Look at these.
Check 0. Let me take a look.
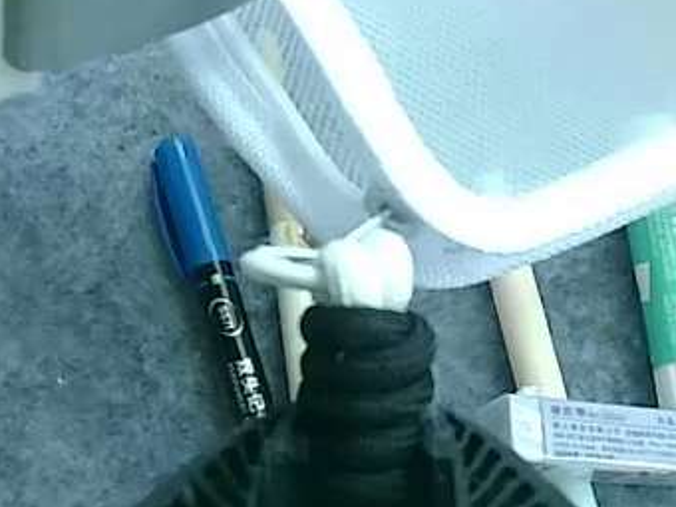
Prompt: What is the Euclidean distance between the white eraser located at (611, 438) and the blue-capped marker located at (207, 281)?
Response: About 11.0 cm, straight-line.

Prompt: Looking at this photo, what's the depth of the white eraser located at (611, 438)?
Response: It's about 20.5 cm away.

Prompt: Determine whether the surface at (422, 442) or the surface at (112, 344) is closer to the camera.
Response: It's the surface at (422, 442).

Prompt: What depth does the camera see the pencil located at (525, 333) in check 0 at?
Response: Roughly 22.8 cm from the viewpoint.

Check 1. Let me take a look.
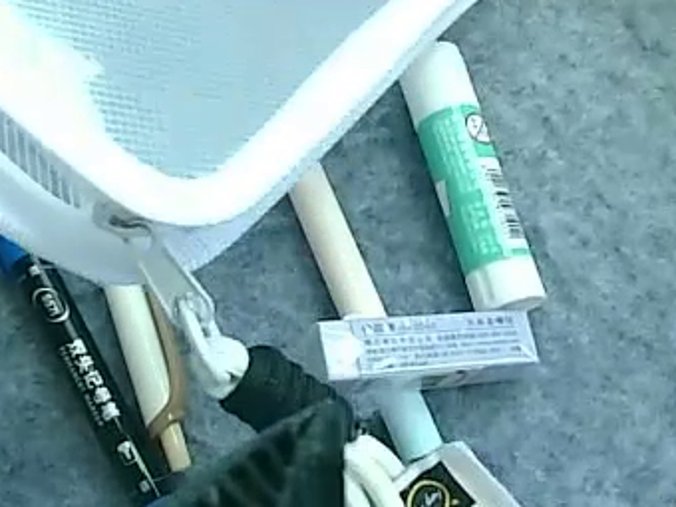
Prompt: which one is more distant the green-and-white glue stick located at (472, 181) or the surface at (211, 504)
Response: I think the green-and-white glue stick located at (472, 181).

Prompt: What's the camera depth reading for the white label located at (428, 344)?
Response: I'd say 22.6 cm.

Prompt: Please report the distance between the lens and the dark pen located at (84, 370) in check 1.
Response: 24.0 cm or so.

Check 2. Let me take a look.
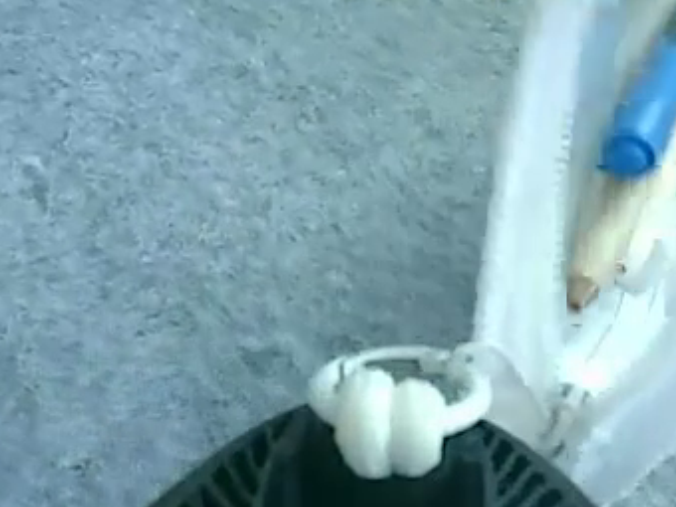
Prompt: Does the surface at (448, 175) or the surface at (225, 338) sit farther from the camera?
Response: The surface at (448, 175), it's more distant.

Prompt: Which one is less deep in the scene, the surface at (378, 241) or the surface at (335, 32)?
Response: It looks like the surface at (378, 241) is nearer.

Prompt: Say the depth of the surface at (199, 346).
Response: Around 26.0 cm.

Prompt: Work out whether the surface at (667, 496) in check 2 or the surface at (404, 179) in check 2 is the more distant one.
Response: The surface at (404, 179) in check 2 is more distant.

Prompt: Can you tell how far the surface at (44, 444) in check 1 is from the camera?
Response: I'd estimate 24.2 cm.

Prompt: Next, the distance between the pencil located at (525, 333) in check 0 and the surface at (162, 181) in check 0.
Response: Around 10.7 cm.

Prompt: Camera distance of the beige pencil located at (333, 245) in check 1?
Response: Depth: 24.7 cm.

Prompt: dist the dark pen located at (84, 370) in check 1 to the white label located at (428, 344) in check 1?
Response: I get 9.0 cm.

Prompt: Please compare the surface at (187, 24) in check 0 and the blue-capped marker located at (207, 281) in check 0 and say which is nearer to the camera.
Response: It's the surface at (187, 24) in check 0.

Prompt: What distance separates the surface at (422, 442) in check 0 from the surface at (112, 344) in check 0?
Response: About 14.3 cm, straight-line.

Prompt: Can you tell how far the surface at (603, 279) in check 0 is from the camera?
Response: Its depth is about 24.4 cm.

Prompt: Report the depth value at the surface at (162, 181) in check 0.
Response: 25.1 cm from the camera.

